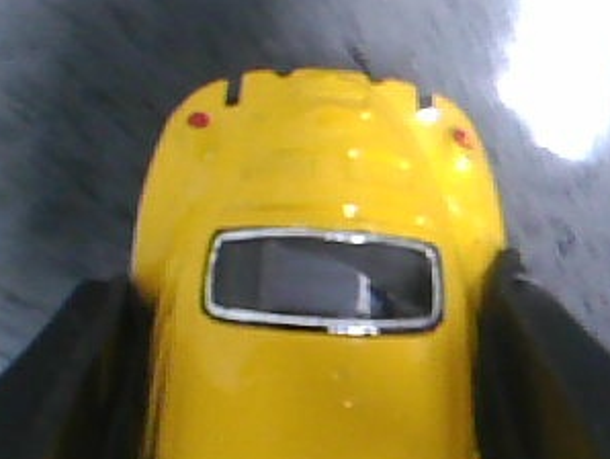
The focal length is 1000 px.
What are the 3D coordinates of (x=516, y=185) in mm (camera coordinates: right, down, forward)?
(33, -7, 155)

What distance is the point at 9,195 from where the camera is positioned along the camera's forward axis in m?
0.161

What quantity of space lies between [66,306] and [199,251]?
0.016m

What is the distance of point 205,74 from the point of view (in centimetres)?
15.4

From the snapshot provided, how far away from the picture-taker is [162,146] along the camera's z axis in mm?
124

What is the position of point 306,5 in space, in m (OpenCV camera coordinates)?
(0.000, -0.034, 0.150)

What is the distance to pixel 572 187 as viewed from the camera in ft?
0.506

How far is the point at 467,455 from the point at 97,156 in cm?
7.7

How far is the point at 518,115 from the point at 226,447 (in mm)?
72

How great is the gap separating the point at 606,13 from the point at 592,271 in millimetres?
40

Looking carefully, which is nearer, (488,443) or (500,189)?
(488,443)

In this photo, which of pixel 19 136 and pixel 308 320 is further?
pixel 19 136

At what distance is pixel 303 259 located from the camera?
10.9cm

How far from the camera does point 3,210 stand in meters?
0.162

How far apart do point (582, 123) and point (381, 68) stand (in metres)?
0.031

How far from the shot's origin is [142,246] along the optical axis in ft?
0.400

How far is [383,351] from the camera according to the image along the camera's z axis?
0.355ft

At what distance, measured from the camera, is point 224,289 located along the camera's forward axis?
109mm

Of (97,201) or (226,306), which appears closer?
(226,306)

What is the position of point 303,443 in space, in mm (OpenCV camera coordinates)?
(0, 22, 107)
